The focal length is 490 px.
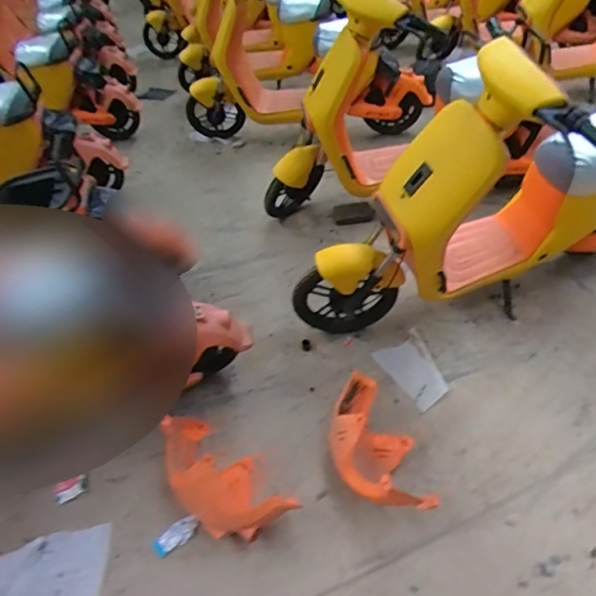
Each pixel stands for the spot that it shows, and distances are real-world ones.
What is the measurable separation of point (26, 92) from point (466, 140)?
1598 mm

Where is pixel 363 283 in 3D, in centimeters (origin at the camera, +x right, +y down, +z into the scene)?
(21.9, -4.8, 163.9)

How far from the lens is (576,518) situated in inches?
52.56

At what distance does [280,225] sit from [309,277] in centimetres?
67.8

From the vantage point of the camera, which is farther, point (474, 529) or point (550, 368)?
point (550, 368)

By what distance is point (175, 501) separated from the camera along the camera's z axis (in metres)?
1.406

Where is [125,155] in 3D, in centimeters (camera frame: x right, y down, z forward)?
(-79.8, -66.1, 227.9)

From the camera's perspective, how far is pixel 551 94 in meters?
1.194

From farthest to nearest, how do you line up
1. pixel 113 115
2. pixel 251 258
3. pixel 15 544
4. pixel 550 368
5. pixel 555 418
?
pixel 113 115 > pixel 251 258 > pixel 550 368 > pixel 555 418 > pixel 15 544

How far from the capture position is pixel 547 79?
1176mm

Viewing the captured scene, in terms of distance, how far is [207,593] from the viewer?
1.245 meters

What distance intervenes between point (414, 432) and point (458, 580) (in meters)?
0.426

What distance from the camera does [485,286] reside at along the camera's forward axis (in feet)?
6.275

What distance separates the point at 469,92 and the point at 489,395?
4.054ft

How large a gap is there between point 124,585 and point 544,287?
178.8 cm

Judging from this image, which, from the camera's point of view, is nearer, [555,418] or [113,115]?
[555,418]

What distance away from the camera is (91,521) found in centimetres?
140.8

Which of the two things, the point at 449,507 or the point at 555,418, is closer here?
the point at 449,507

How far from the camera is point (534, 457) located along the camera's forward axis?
4.826ft

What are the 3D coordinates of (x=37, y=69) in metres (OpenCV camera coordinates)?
(-1.086, -0.950, 2.051)

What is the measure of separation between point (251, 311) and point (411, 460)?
79.8cm

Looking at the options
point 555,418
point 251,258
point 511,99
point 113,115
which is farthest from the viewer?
point 113,115

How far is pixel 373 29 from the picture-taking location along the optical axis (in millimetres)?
1812
